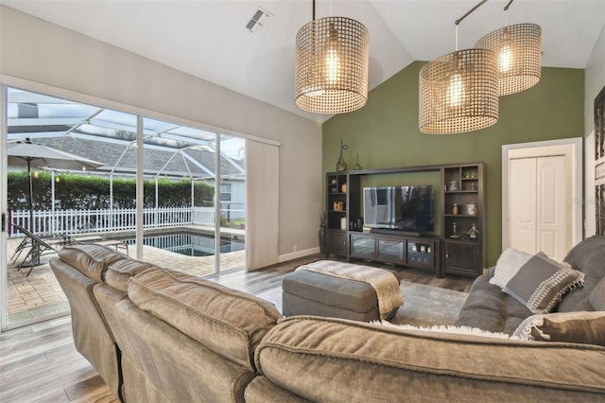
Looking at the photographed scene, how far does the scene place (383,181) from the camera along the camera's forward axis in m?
5.41

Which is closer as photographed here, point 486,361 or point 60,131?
point 486,361

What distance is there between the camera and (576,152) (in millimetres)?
3768

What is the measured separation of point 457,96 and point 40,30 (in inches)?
151

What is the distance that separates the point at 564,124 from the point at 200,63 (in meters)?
5.09

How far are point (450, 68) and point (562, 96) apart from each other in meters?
3.38

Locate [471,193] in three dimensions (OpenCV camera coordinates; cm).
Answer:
(268, -13, 445)

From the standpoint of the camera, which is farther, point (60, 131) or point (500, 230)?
point (500, 230)

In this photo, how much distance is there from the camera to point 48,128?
2.99 metres

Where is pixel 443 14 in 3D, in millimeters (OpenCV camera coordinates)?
(1810, -2391, 3586)

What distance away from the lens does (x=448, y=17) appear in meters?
3.62

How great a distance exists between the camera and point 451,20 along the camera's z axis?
3656 millimetres

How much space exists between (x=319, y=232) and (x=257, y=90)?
3126 mm

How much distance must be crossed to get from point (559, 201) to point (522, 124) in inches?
61.2

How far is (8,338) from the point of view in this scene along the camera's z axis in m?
2.47

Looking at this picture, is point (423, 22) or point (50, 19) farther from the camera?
point (423, 22)

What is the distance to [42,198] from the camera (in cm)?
295

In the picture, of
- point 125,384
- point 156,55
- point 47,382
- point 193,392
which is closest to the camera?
point 193,392

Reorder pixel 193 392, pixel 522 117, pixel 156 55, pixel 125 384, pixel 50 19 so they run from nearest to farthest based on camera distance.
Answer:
pixel 193 392 → pixel 125 384 → pixel 50 19 → pixel 156 55 → pixel 522 117

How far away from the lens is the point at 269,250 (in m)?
5.05

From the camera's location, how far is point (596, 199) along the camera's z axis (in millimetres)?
3123

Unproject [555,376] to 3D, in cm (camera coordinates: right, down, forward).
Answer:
(45, 31, 49)

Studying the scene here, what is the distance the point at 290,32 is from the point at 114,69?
2.24m
